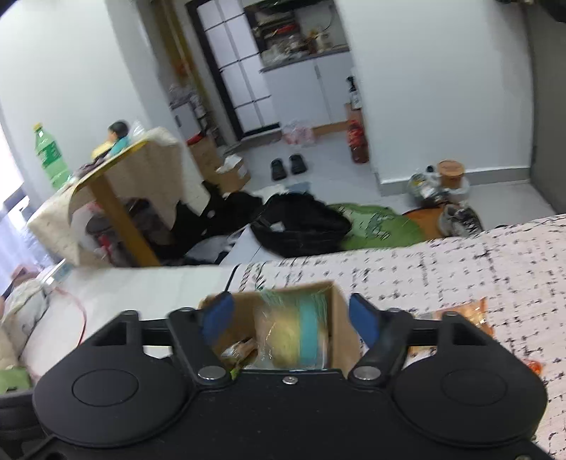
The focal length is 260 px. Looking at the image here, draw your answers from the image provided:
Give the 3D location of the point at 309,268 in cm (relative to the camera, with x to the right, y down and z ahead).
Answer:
(2.9, 5.4, 39.7)

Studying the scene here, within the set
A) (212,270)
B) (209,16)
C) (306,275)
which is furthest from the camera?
(209,16)

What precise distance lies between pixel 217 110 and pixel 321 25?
1534 mm

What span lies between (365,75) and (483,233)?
0.96 metres

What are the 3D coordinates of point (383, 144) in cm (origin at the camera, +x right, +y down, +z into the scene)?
(45.3, -43.0, 117.5)

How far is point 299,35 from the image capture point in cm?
204.2

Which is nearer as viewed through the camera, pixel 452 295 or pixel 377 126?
pixel 452 295

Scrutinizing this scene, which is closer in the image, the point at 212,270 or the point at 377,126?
the point at 212,270

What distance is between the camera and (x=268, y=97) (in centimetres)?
264.3

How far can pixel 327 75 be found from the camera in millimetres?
1970

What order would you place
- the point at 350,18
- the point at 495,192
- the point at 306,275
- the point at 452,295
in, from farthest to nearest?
the point at 495,192 → the point at 350,18 → the point at 306,275 → the point at 452,295

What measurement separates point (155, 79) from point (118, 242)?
100.8 cm

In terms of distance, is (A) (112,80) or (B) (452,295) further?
(A) (112,80)

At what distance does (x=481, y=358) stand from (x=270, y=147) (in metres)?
2.58

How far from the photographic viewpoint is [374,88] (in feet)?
3.32

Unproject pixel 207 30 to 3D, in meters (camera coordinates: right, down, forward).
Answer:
(-0.920, -2.268, 2.206)

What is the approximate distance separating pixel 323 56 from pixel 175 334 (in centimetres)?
238.0

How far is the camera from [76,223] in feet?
3.86

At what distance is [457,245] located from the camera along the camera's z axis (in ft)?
1.06

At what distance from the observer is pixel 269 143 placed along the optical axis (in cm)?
259.1

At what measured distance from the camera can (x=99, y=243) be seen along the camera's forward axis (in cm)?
116.5

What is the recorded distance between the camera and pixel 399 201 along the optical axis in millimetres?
1218

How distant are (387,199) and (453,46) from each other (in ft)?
2.76
